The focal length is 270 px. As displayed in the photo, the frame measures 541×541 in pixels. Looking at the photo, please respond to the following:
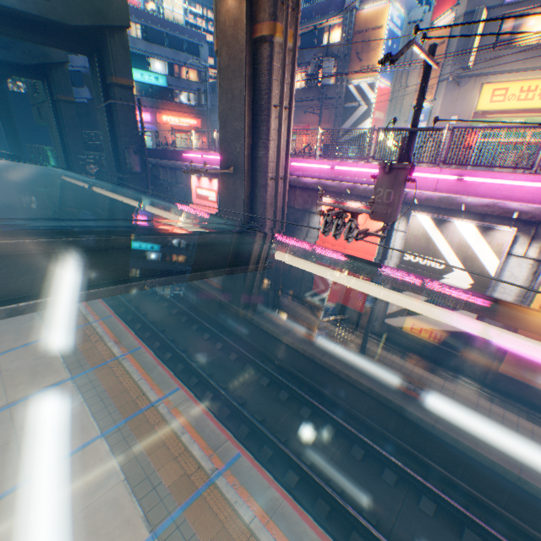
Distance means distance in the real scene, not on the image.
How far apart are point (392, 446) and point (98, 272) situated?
10705mm

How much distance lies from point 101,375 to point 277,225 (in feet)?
29.0

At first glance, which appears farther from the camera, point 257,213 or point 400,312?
point 257,213

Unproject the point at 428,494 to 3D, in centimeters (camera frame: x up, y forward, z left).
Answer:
(-612, 740, -431)

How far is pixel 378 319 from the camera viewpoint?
11.6 meters

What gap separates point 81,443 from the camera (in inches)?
281

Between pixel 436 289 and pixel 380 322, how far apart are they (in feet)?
35.3

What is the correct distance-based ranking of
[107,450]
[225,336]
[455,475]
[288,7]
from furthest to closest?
[225,336] → [288,7] → [455,475] → [107,450]

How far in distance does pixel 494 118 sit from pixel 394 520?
65.3 ft

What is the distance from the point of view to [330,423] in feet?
30.4

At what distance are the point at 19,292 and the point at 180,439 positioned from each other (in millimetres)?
7748

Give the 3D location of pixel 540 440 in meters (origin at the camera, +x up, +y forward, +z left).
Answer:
(-4.95, 7.86, -7.84)

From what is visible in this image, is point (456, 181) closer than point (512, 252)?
No

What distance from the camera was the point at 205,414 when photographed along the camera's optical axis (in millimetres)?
8125

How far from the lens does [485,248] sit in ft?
25.9

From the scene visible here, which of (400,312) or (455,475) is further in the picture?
(400,312)

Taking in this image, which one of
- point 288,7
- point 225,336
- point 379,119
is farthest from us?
point 379,119

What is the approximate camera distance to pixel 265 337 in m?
12.7

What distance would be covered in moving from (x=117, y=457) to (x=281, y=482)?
4.49 m

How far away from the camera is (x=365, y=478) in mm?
7844

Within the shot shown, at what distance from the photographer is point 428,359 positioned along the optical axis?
10.6 m

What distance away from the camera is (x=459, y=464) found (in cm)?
787

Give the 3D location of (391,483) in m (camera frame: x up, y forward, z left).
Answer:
(-6.08, 7.73, -3.47)
